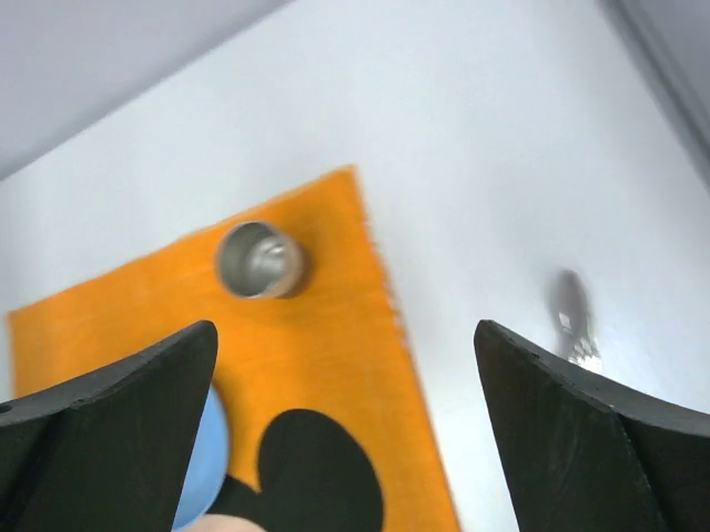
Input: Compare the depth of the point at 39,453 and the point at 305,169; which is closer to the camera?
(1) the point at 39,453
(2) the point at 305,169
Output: (1) the point at 39,453
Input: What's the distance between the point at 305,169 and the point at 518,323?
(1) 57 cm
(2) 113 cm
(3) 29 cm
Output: (3) 29 cm
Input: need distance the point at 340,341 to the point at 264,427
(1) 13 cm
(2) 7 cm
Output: (1) 13 cm
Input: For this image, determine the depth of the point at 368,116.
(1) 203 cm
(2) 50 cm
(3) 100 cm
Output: (2) 50 cm
